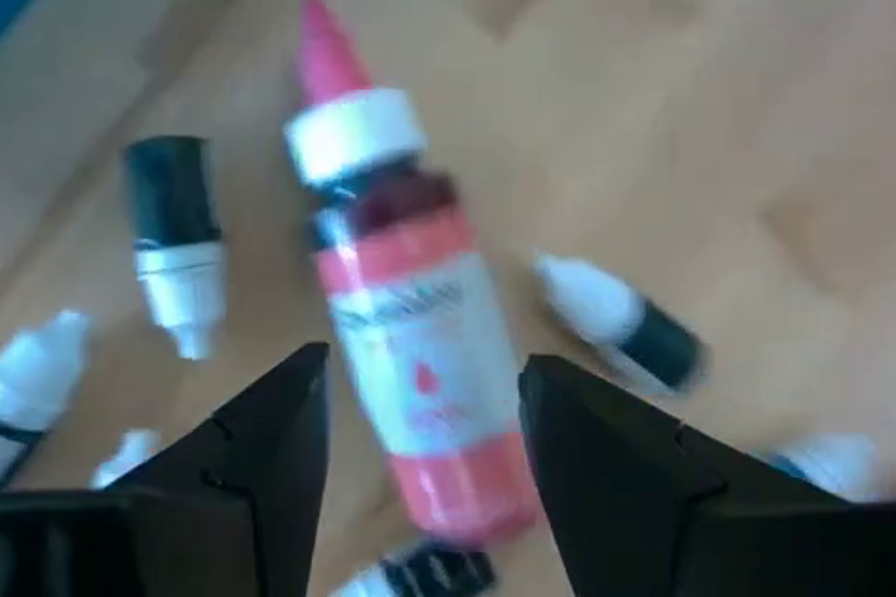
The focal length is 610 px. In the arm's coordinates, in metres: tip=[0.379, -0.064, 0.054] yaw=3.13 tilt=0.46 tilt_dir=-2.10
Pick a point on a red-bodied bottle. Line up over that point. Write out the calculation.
Red-bodied bottle: pixel (400, 299)
Going straight down, the gripper lands at: (391, 356)
Offset right in the image ≈ 0.002 m
Offset up in the image ≈ 0.013 m
Image right, in the arm's axes = (cos(yaw), sin(yaw)) = (cos(3.13), sin(3.13)) = (-1.000, 0.012)
Image up, in the arm's axes = (-sin(yaw), cos(yaw)) = (-0.012, -1.000)
Move = offset right × image right + offset up × image up = 0.002 × (-1.000, 0.012) + 0.013 × (-0.012, -1.000) = (-0.002, -0.013) m
Goal = tip + move = (0.379, -0.064) + (-0.002, -0.013) = (0.377, -0.077) m
Distance to move = √((-0.002)² + (-0.013)²) = 0.013 m
Lined up already (within 0.02 m)? 0.013 < 0.02, so yes
